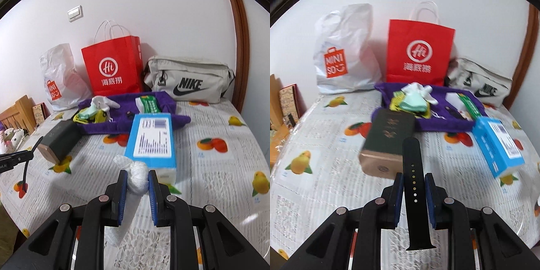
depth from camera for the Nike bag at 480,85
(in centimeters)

43

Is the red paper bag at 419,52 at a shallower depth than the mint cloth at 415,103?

no

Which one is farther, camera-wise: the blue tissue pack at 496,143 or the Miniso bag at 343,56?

Miniso bag

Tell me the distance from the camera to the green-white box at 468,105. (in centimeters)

37

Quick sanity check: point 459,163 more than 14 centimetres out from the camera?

yes

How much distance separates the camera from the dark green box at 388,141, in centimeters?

20

